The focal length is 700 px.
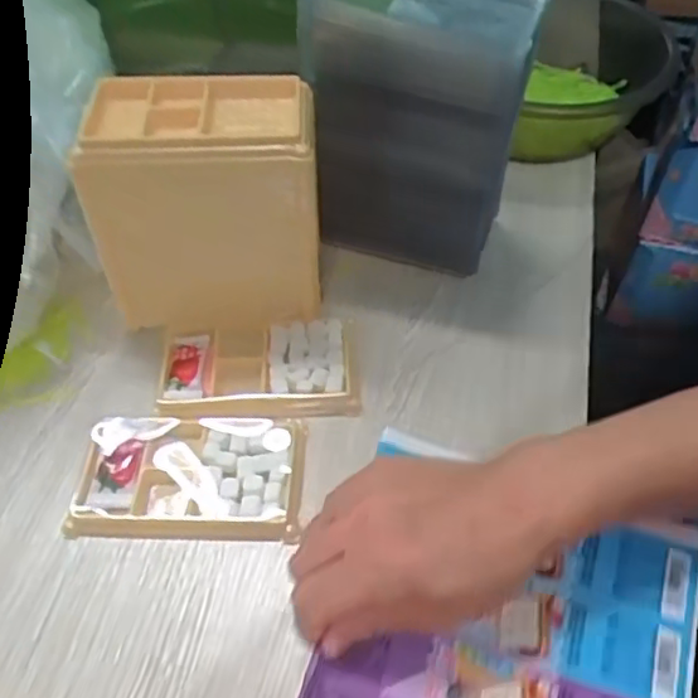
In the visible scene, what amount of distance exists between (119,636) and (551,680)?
22.3 cm

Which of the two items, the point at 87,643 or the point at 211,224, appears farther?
the point at 211,224

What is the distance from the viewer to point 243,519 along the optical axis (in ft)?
1.350

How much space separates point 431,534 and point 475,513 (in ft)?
0.074

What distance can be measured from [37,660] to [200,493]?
0.392 feet

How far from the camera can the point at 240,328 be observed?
50.7 cm

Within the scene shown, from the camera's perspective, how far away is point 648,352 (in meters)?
0.839

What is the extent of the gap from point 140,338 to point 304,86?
211 millimetres

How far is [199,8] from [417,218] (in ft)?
1.201

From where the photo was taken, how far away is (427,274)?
54.7cm

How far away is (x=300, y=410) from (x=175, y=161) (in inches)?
6.75

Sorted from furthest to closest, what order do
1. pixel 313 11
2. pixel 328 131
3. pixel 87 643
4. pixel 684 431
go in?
1. pixel 328 131
2. pixel 313 11
3. pixel 87 643
4. pixel 684 431

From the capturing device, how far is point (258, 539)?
15.99 inches

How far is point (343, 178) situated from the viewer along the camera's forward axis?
519 millimetres

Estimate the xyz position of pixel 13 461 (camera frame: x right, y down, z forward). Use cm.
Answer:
(-21.5, 7.2, 45.1)

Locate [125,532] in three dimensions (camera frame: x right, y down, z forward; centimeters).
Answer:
(-13.1, 10.7, 41.2)

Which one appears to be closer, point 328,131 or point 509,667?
point 509,667

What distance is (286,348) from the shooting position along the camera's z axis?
0.491 m

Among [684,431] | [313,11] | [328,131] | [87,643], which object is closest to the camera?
[684,431]

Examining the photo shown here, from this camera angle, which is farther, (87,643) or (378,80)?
(378,80)

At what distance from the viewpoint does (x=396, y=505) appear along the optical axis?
0.311 metres

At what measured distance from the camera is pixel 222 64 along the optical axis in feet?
2.459

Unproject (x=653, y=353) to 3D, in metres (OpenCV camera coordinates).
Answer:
(0.363, 0.005, 0.839)
